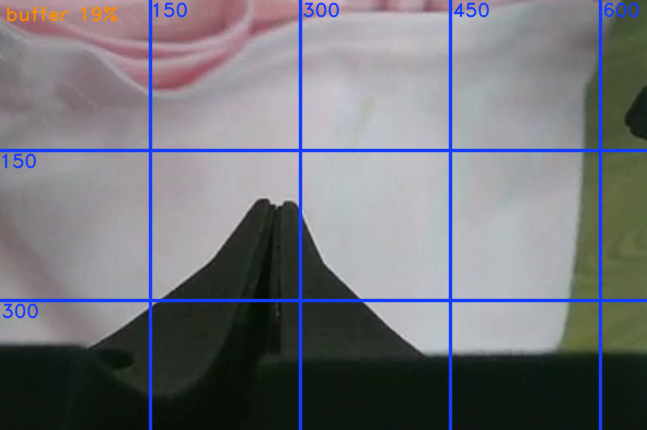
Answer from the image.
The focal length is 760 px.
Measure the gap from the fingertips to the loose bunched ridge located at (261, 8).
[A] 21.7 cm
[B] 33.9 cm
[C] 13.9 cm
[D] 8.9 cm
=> D
